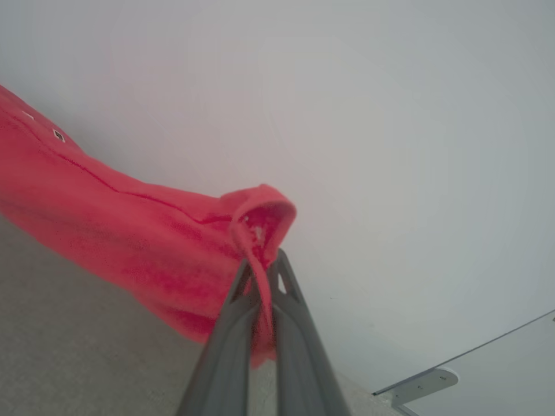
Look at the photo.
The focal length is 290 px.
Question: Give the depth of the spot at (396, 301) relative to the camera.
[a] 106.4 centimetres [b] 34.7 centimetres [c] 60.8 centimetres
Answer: b

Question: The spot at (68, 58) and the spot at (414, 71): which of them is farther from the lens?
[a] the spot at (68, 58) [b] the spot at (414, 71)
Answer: a

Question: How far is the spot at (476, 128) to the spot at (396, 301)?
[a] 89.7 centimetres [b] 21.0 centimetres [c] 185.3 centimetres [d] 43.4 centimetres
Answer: b

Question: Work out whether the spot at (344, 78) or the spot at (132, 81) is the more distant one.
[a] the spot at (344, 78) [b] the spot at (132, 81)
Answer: b

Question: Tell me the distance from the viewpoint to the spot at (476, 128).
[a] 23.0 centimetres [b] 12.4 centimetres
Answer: a

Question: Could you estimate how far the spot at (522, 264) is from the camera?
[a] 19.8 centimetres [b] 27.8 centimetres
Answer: b

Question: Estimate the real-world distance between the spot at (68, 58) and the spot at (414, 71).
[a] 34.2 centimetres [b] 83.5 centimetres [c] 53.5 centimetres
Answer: a

